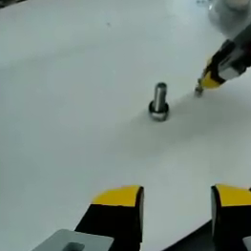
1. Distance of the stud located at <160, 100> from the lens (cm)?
31.9
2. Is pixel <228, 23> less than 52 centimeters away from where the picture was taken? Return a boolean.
true
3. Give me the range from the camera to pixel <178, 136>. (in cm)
32.3
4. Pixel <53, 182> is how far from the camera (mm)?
283
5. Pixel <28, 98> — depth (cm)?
39.1
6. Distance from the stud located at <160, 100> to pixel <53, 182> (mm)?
210
